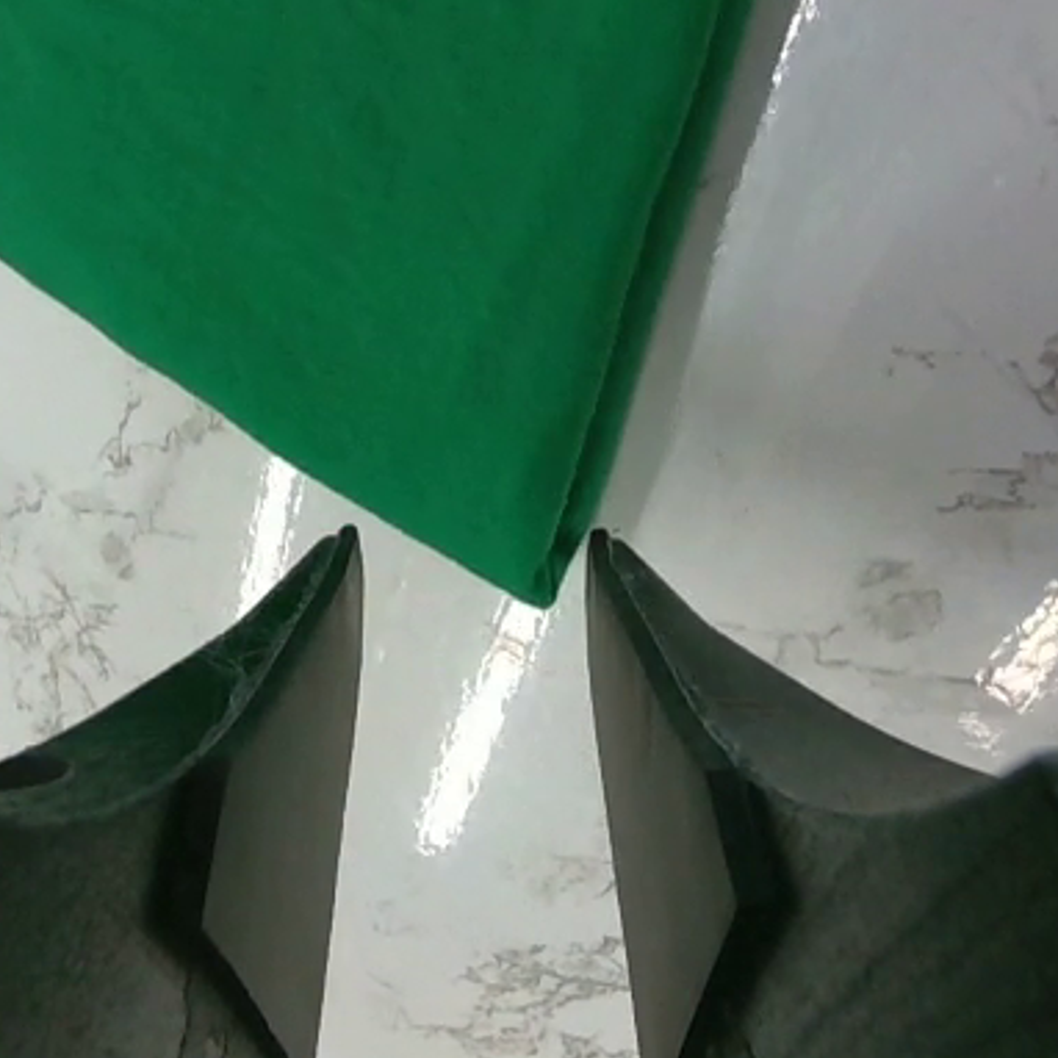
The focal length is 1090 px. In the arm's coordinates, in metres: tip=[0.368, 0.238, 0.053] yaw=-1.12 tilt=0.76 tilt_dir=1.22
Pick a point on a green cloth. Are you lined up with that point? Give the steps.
Green cloth: at (314, 59)
Going straight down, the gripper lands at: (568, 498)
Gap right in the image ≈ -0.046 m
Gap up in the image ≈ 0.065 m
Image right, in the arm's axes = (cos(yaw), sin(yaw)) = (cos(-1.12), sin(-1.12)) = (0.436, -0.900)
Image up, in the arm's axes = (-sin(yaw), cos(yaw)) = (0.900, 0.436)
Move = gap right × image right + gap up × image up = -0.046 × (0.436, -0.900) + 0.065 × (0.900, 0.436) = (0.038, 0.070) m
New position = tip + move = (0.368, 0.238) + (0.038, 0.070) = (0.406, 0.308) m
Distance to move = √(0.038² + 0.070²) = 0.080 m
Lined up (within 0.02 m)? 0.080 ≥ 0.02, so no
